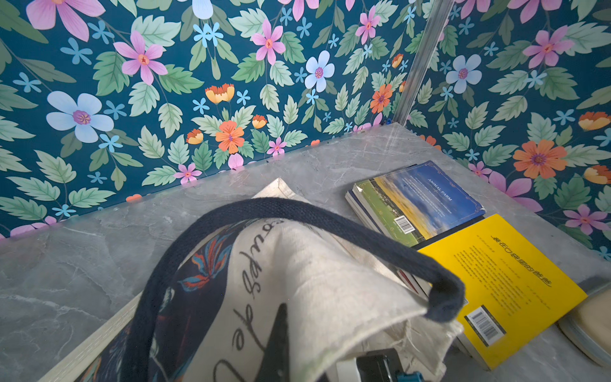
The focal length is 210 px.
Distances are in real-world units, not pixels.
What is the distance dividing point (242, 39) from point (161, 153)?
11.10 inches

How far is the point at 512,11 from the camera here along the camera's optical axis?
444mm

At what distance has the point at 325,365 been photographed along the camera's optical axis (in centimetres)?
6.7

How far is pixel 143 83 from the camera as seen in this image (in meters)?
0.386

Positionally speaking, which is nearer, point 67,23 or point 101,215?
point 67,23

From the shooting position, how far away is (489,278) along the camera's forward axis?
31.3 cm

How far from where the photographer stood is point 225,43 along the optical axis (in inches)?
15.85

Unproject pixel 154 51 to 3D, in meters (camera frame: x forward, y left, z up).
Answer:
(0.367, 0.242, 0.228)

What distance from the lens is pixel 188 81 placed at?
41.4cm

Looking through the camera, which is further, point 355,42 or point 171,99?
point 355,42

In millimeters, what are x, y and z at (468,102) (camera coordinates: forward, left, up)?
(561, -456, 223)

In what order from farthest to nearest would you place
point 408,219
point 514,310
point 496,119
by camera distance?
1. point 496,119
2. point 408,219
3. point 514,310

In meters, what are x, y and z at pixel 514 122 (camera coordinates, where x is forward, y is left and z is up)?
(0.495, -0.511, 0.153)

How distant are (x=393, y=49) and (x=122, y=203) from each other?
29.77 inches

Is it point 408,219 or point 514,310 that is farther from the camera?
point 408,219

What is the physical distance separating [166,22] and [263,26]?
16.4 cm

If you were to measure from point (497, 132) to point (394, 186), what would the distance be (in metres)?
0.342

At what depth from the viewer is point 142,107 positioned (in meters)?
0.407

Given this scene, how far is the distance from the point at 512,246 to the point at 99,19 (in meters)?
0.717

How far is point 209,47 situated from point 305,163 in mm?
317

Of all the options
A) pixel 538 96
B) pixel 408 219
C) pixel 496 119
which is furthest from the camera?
pixel 496 119

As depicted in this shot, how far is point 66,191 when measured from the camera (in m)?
0.432

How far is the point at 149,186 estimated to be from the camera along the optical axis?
19.84 inches
